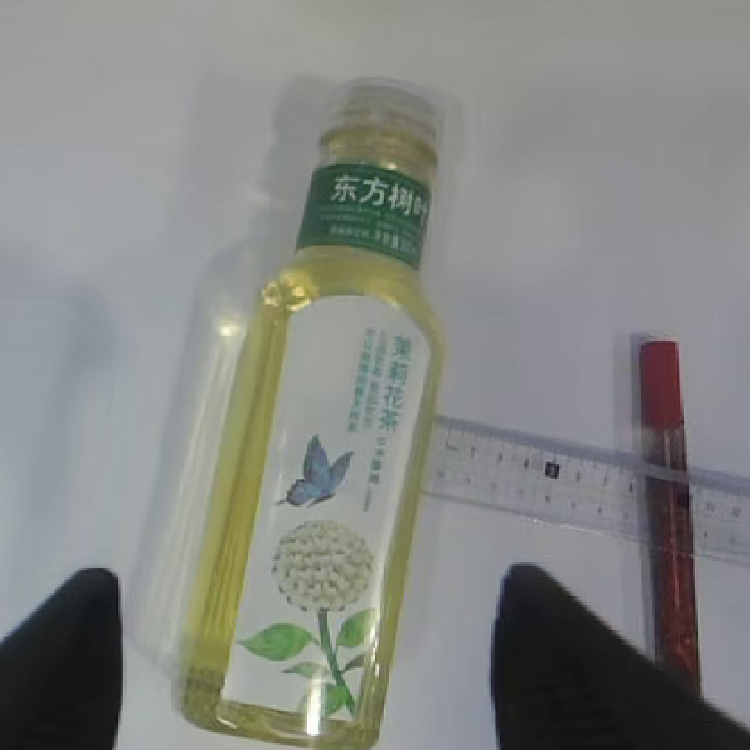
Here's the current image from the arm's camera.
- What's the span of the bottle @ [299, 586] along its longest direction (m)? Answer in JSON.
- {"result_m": 0.204}
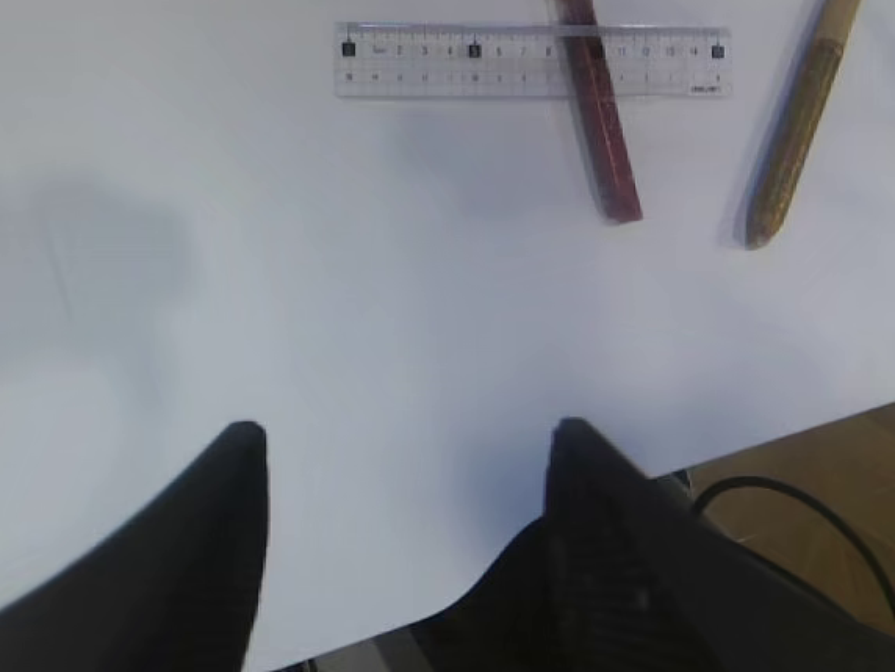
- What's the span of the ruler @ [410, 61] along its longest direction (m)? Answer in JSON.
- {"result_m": 0.163}
